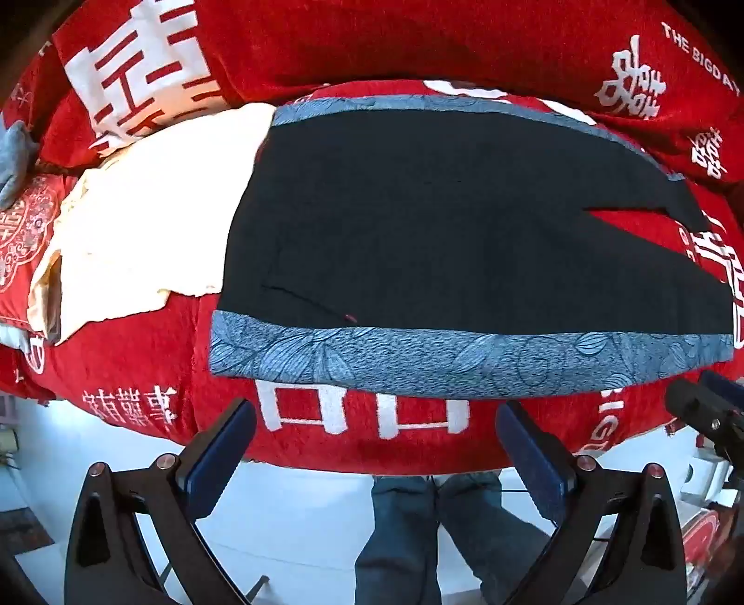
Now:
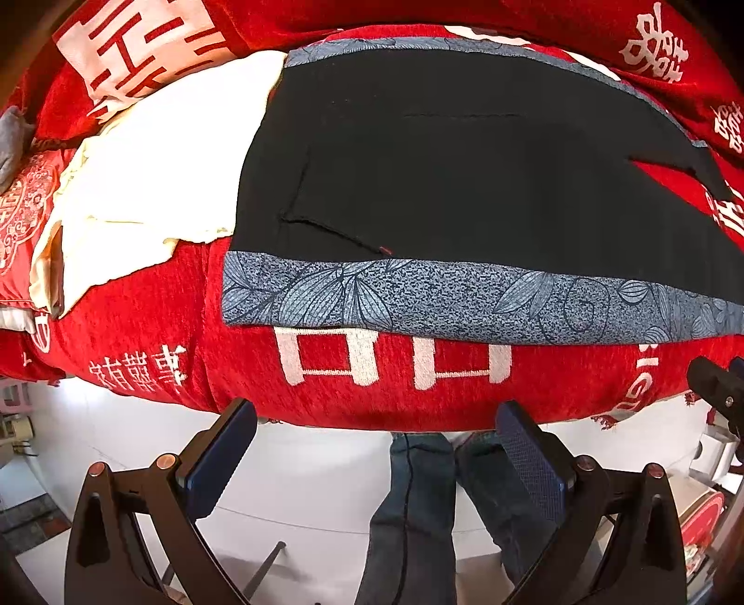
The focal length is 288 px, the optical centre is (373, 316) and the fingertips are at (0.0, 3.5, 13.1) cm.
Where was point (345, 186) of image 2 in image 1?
[318, 261]
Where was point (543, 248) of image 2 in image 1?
[494, 313]
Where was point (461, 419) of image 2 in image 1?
[424, 465]
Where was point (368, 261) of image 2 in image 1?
[335, 328]
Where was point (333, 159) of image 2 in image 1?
[308, 234]
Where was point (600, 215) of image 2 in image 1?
[555, 278]
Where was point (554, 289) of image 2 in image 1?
[506, 350]
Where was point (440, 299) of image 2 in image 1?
[398, 363]
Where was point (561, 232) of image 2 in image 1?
[514, 298]
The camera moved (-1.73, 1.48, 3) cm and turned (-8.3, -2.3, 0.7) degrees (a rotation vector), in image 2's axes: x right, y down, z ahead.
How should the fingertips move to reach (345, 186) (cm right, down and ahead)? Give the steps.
Match in image 1: (318, 261)
Lens distortion: too large to triangulate
Depth by eye ≈ 20.6 cm
Right of the camera ≈ -2.2 cm
Down from the camera ≈ -10.1 cm
From the fingertips = (right, down, depth) - fingertips = (-2.2, -10.1, 20.6) - (0.0, 3.5, 13.1) = (-2.2, -13.6, 7.5) cm
Between the fingers? no
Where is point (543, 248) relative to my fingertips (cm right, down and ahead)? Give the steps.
Match in image 1: (494, 313)
Lens distortion: too large to triangulate
Depth by eye ≈ 18.1 cm
Right of the camera ≈ 12.5 cm
Down from the camera ≈ -5.0 cm
From the fingertips = (right, down, depth) - fingertips = (12.5, -5.0, 18.1) - (0.0, 3.5, 13.1) = (12.5, -8.5, 5.0) cm
Between the fingers? no
